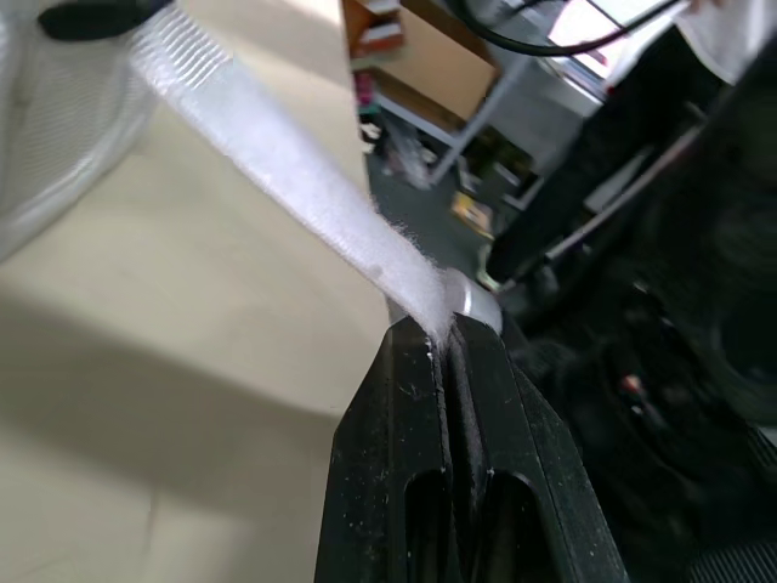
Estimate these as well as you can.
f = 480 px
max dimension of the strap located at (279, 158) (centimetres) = 6
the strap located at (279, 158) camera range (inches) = 3
